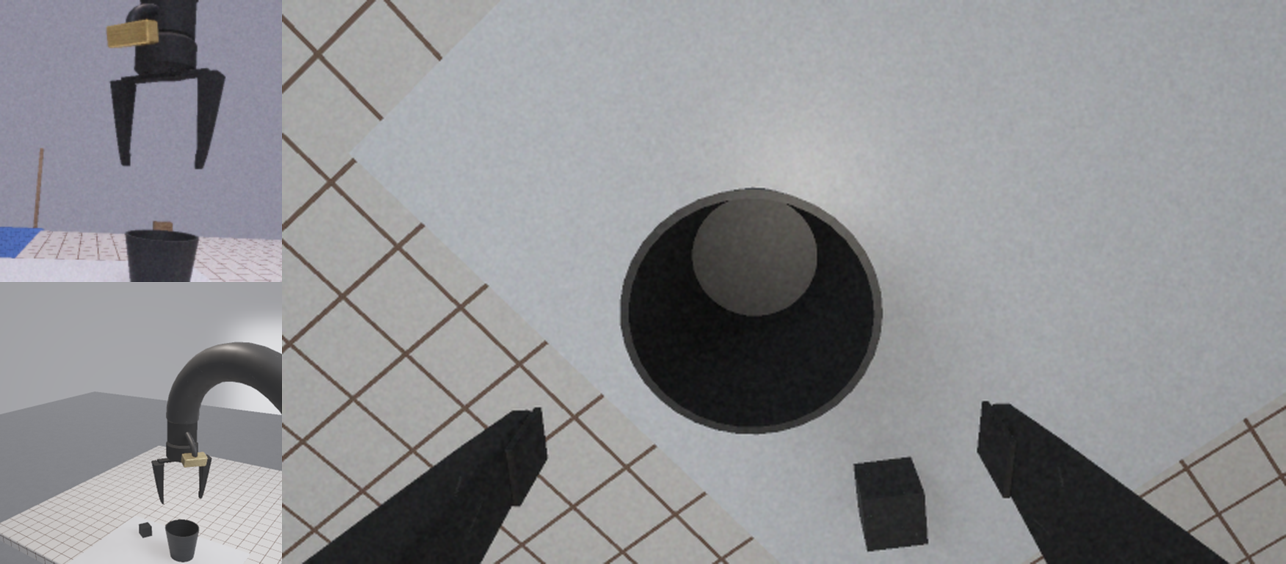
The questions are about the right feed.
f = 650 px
To be in line with the block, the fingertips should slide 5.9 centimetres right.
Ignoring sideways offset, the block is ahead of the fingertips along the gripper's pointing direction by 13.3 centimetres.
